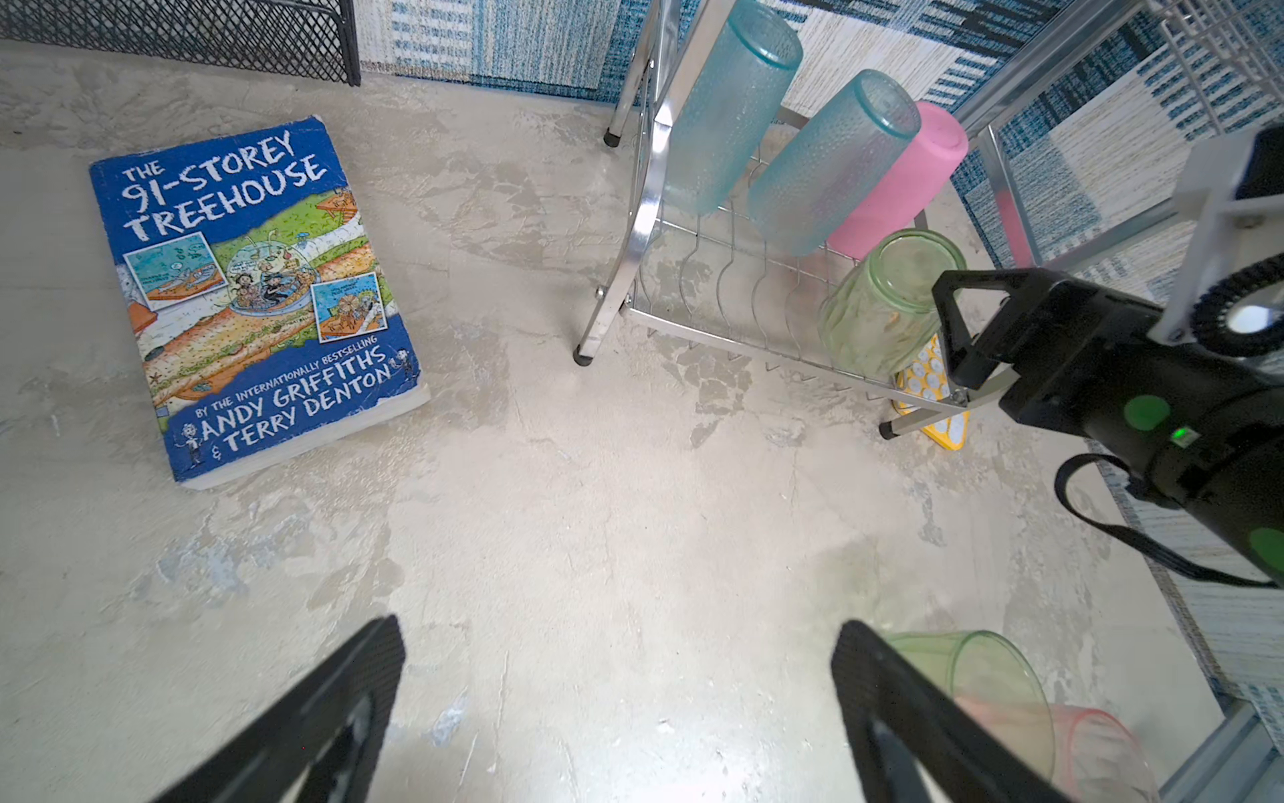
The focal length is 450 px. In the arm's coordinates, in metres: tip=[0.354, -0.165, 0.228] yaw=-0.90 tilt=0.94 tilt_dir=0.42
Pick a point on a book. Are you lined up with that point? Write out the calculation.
Book: at (261, 305)
Where the gripper would land, going straight down: (503, 623)
Gap right in the picture ≈ -0.160 m
Gap up in the picture ≈ 0.162 m
Picture right, in the arm's axes = (cos(yaw), sin(yaw)) = (cos(-0.90), sin(-0.90)) = (0.622, -0.783)
Picture up, in the arm's axes = (-sin(yaw), cos(yaw)) = (0.783, 0.622)
Move = gap right × picture right + gap up × picture up = -0.160 × (0.622, -0.783) + 0.162 × (0.783, 0.622) = (0.027, 0.226) m
Goal = tip + move = (0.354, -0.165) + (0.027, 0.226) = (0.381, 0.061) m
Length of the move = √(0.027² + 0.226²) = 0.228 m
Lined up (within 0.02 m)? 0.228 ≥ 0.02, so no
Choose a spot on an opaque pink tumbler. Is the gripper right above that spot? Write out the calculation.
Opaque pink tumbler: at (933, 154)
Where the gripper would land, going straight down: (503, 623)
Gap right in the picture ≈ 0.273 m
Gap up in the picture ≈ 0.296 m
Picture right, in the arm's axes = (cos(yaw), sin(yaw)) = (cos(-0.90), sin(-0.90)) = (0.622, -0.783)
Picture up, in the arm's axes = (-sin(yaw), cos(yaw)) = (0.783, 0.622)
Move = gap right × picture right + gap up × picture up = 0.273 × (0.622, -0.783) + 0.296 × (0.783, 0.622) = (0.402, -0.030) m
Goal = tip + move = (0.354, -0.165) + (0.402, -0.030) = (0.756, -0.195) m
Length of the move = √(0.402² + (-0.030)²) = 0.403 m
Lined up (within 0.02 m)? 0.403 ≥ 0.02, so no
